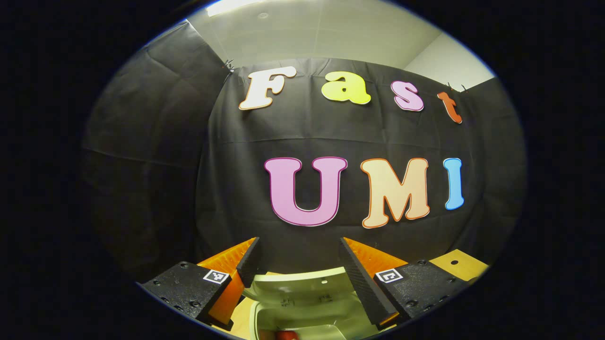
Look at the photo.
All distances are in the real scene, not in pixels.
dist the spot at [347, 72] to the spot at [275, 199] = 778 mm
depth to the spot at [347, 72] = 585 mm
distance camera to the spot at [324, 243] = 552 mm
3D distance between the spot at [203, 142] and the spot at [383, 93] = 912 mm
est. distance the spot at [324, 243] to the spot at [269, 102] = 739 mm
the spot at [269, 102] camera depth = 611 mm
